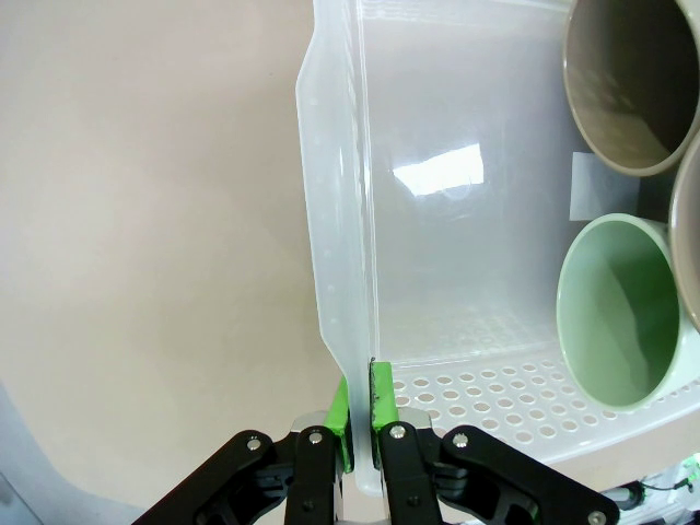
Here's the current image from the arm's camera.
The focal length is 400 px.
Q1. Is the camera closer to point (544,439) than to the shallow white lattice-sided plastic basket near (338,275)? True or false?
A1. false

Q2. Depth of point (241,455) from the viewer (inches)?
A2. 3.6 inches

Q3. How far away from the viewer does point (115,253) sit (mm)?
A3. 230 millimetres

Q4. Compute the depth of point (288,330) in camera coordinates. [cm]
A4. 23.9 centimetres

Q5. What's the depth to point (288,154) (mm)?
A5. 201 millimetres

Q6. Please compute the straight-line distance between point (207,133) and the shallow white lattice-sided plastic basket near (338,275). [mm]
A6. 142 millimetres

